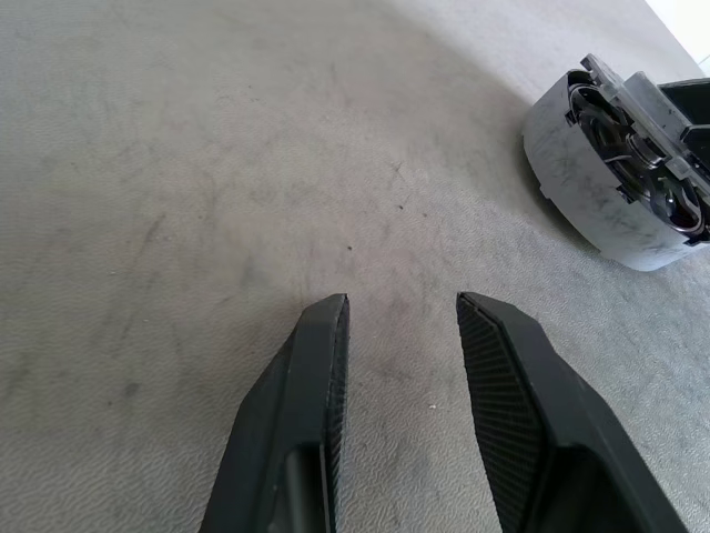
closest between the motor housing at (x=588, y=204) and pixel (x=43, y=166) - pixel (x=43, y=166)
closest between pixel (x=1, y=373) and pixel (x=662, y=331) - pixel (x=1, y=373)
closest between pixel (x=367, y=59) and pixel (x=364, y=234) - pixel (x=364, y=234)
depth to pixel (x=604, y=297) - 178 mm
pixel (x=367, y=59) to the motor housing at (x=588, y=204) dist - 102 mm
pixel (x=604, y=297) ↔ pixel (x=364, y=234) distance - 110 mm
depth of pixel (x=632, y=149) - 163 mm
